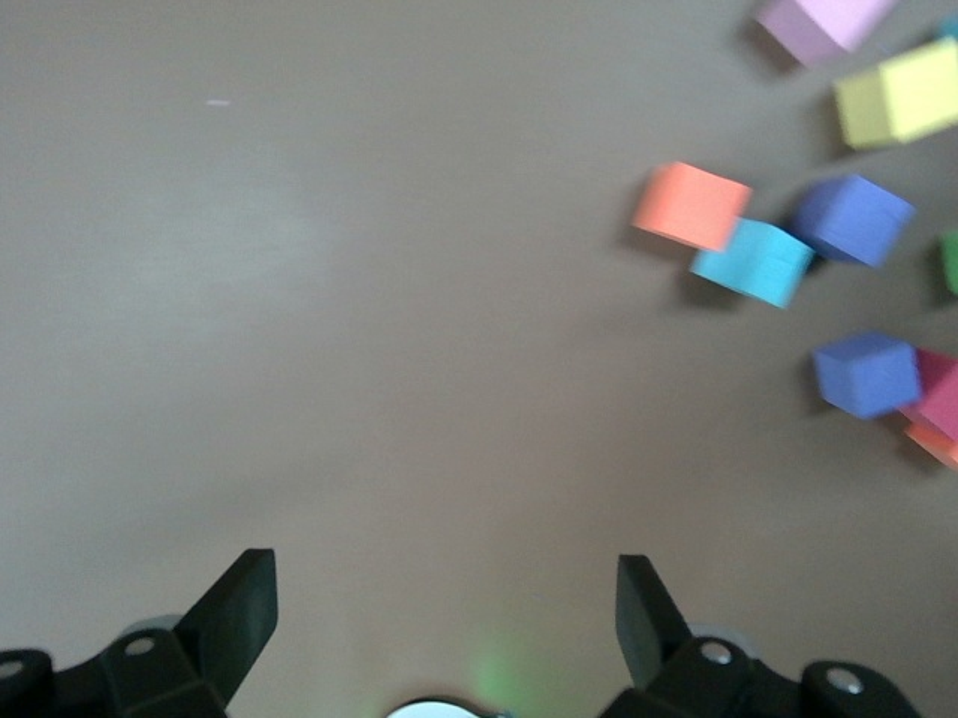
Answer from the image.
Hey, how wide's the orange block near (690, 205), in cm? About 6 centimeters.
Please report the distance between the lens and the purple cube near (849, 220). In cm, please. It's 50 centimeters away.
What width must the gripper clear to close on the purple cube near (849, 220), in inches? Around 3 inches across.
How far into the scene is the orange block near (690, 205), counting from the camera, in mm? Maybe 500 millimeters.
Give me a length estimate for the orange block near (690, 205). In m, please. Best guess, 0.09 meters.
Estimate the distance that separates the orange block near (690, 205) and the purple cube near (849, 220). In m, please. They're about 0.14 meters apart.
